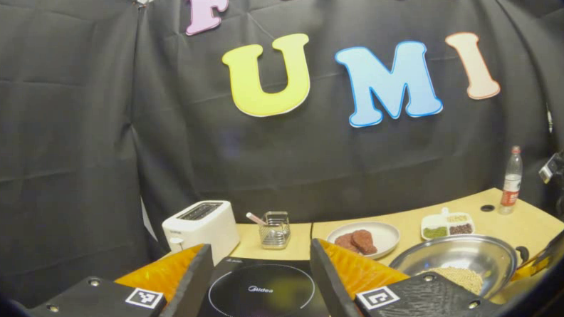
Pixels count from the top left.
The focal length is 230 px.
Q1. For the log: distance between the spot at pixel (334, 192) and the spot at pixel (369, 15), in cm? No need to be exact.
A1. I get 82 cm.

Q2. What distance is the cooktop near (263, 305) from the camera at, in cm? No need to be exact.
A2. 35 cm, roughly.

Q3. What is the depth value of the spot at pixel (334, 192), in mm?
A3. 838 mm from the camera.

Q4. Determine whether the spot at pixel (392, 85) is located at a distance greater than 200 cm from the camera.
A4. No.

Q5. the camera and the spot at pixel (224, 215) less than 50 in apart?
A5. Yes.

